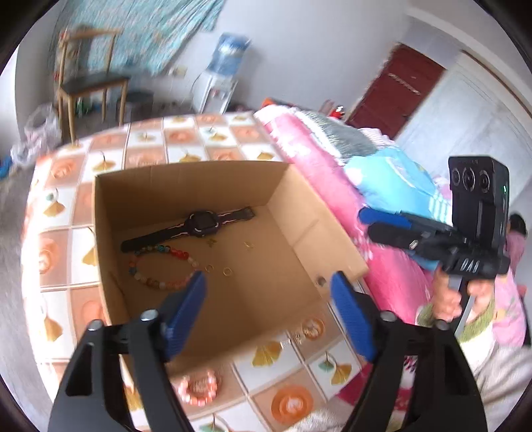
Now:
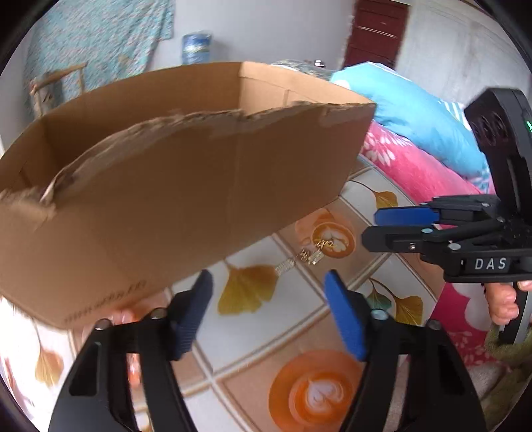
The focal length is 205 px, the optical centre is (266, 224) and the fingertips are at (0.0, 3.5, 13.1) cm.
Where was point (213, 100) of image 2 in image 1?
[255, 192]
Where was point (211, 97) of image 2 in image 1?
[253, 189]
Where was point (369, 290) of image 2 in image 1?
[324, 359]
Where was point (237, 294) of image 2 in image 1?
[262, 356]
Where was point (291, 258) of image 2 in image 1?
[289, 338]
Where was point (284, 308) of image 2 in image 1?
[282, 365]
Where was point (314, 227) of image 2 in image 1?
[303, 319]
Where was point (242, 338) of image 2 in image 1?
[263, 378]
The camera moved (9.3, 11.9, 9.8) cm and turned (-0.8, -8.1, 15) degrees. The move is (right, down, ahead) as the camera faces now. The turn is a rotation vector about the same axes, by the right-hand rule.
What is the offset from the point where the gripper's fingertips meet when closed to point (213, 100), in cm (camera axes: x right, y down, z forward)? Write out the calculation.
In image 1: (255, 192)
Lens distortion: too large to triangulate
Estimated depth ~ 25.7 cm
Right of the camera ~ -7.8 cm
Down from the camera ~ -18.3 cm
Offset = (right, down, depth) - fingertips = (-7.8, -18.3, 25.7) - (0.0, 3.5, 13.1) = (-7.8, -21.8, 12.6) cm
Between the fingers? no
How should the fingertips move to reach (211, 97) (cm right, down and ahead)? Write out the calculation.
In image 1: (253, 189)
Lens distortion: too large to triangulate
Estimated depth ~ 25.2 cm
Right of the camera ~ -8.1 cm
Down from the camera ~ -18.5 cm
Offset = (right, down, depth) - fingertips = (-8.1, -18.5, 25.2) - (0.0, 3.5, 13.1) = (-8.1, -22.0, 12.1) cm
Between the fingers? no
